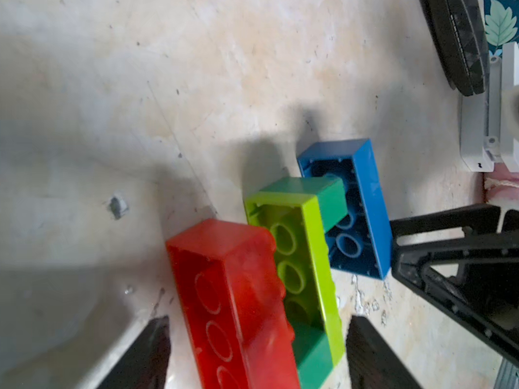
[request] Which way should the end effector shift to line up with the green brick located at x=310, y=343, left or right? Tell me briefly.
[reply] Looks like right.
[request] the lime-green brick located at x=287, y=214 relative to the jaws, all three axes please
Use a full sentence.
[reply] The lime-green brick located at x=287, y=214 is 0.009 m to the right, 0.012 m up and 0.037 m forward.
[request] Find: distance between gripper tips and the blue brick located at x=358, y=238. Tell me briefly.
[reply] It measures 0.071 m.
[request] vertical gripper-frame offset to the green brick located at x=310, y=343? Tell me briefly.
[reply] Shift 0.026 m down to line up.
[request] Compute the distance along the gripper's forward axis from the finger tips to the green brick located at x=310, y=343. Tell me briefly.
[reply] 0.014 m.
